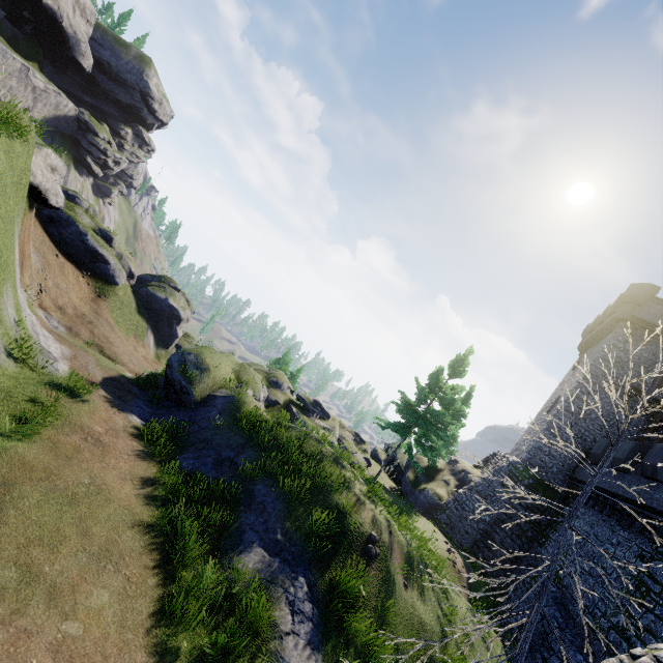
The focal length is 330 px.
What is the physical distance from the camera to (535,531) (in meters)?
23.7

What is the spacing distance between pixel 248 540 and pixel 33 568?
4527 millimetres

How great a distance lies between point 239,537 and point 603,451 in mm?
23537

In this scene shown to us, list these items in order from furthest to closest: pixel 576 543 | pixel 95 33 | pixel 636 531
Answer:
pixel 95 33
pixel 576 543
pixel 636 531

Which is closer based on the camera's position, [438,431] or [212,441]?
[212,441]

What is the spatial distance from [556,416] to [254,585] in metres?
26.6

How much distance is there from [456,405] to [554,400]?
11.7 m

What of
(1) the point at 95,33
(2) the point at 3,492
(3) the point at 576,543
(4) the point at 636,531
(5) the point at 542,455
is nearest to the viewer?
(2) the point at 3,492

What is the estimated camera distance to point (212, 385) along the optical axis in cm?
1667

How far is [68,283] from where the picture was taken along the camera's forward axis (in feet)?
73.4

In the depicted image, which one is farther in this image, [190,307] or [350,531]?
[190,307]

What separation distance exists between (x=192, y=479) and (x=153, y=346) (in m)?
23.5

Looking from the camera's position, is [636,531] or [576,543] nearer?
[636,531]

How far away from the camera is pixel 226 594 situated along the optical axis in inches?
295

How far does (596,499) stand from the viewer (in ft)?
65.7

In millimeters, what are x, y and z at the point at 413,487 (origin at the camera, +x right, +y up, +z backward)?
(6929, -13117, -27891)

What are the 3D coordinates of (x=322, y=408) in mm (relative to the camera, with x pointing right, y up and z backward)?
(-677, -5933, -25484)

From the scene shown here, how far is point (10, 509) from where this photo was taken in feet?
21.4

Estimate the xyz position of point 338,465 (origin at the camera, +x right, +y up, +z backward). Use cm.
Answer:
(27, -530, -1309)

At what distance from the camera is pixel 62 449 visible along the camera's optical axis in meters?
9.20

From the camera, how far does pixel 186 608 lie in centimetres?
657

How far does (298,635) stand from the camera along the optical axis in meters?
7.15

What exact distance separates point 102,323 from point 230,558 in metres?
20.8
